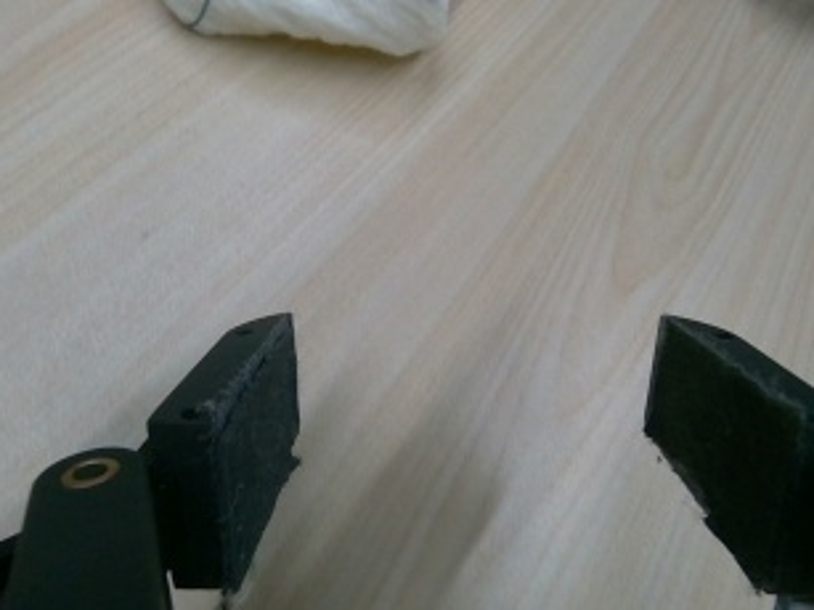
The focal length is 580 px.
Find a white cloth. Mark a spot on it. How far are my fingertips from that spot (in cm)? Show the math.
Where the fingertips would meet: at (473, 356), depth ≈ 11.4 cm
White cloth: at (399, 27), depth ≈ 14.9 cm
Forward = object depth − fingertip depth = 14.9 − 11.4 = 3.5 cm
Right of the fingertips ≈ -1.6 cm
Down from the fingertips ≈ -8.3 cm
Straight-line distance = √(forward² + right² + down²) = √(3.5² + (-1.6)² + (-8.3)²) = 9.1 cm
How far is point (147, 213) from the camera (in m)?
0.130
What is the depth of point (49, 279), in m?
0.119
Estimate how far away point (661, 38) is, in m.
0.219
